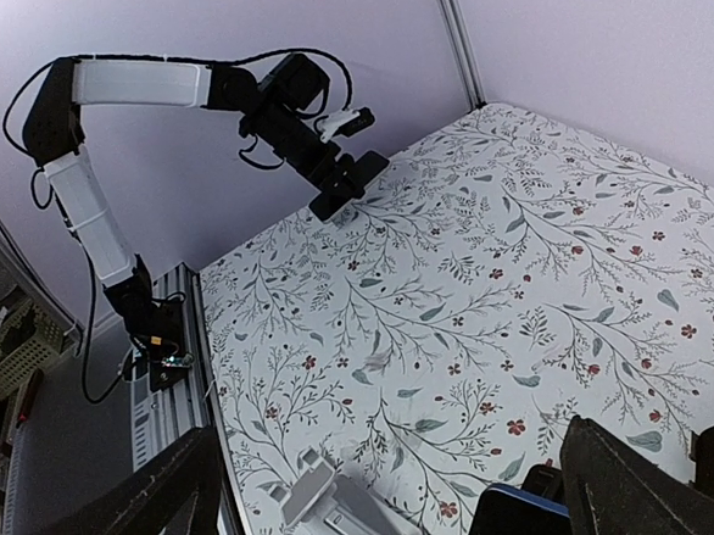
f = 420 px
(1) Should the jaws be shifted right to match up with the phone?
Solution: yes
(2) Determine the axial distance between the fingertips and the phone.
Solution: 4.7 cm more.
